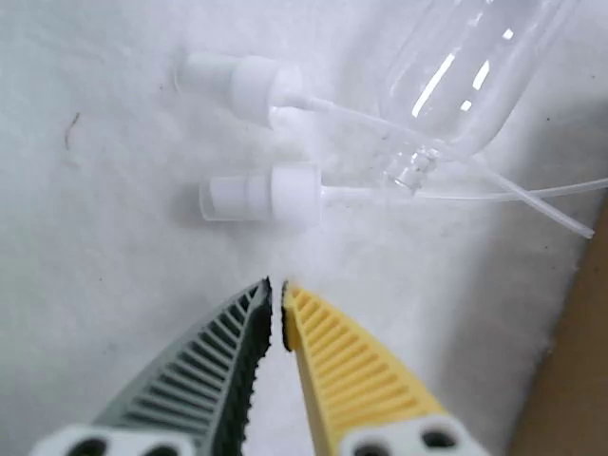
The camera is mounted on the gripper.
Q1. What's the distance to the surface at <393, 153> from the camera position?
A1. 158 mm.

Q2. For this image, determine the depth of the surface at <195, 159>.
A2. 158 mm.

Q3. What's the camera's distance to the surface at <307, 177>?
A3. 144 mm.

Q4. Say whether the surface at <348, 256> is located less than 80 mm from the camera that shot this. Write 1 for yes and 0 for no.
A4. 0

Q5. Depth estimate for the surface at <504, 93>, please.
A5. 159 mm.

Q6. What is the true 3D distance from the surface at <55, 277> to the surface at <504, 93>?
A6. 177 mm.

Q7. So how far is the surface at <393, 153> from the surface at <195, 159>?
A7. 73 mm.

